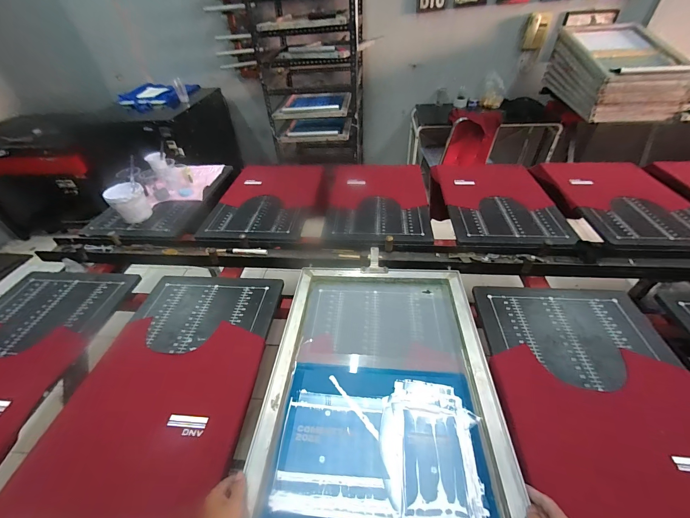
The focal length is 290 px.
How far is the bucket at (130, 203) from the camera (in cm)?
116.8
